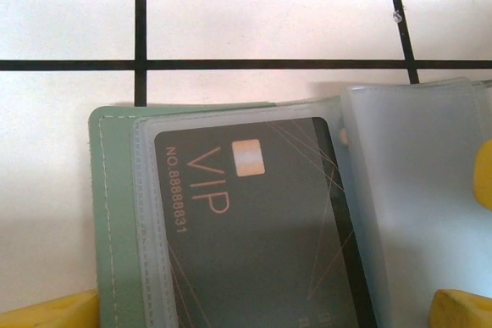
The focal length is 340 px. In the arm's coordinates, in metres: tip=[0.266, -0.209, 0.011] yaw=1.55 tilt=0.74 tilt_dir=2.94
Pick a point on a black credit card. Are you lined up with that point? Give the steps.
Black credit card: pixel (273, 302)
Going straight down, the gripper lands at: (274, 305)
Gap right in the image ~ 0.000 m
Gap up in the image ~ 0.001 m
Image right, in the arm's axes = (cos(yaw), sin(yaw)) = (cos(1.55), sin(1.55)) = (0.021, 1.000)
Image up, in the arm's axes = (-sin(yaw), cos(yaw)) = (-1.000, 0.021)
Move = gap right * image right + gap up * image up = 0.000 * (0.021, 1.000) + 0.001 * (-1.000, 0.021) = (-0.001, 0.000) m
Goal = tip + move = (0.266, -0.209) + (-0.001, 0.000) = (0.265, -0.209) m
Length of the move = sqrt((-0.001)**2 + 0.000**2) = 0.001 m
Lined up (within 0.02 m)? 0.001 < 0.02, so yes
